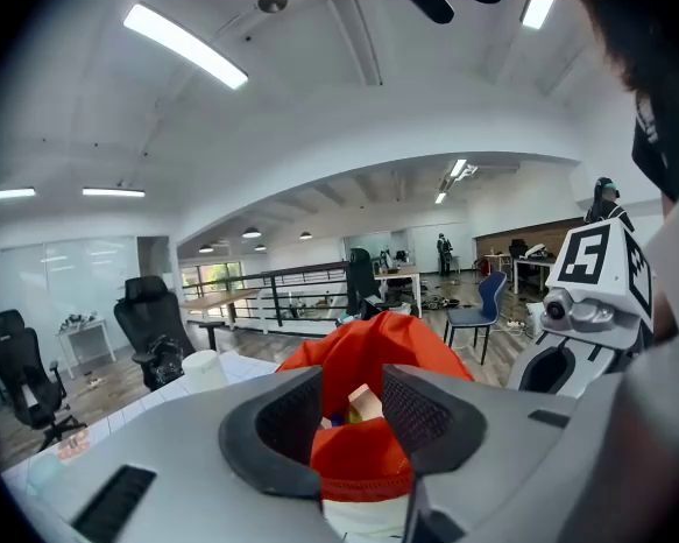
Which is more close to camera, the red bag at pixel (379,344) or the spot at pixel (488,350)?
the red bag at pixel (379,344)
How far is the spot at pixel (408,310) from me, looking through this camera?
approx. 1.61 m
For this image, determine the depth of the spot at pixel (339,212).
approx. 5.17 m
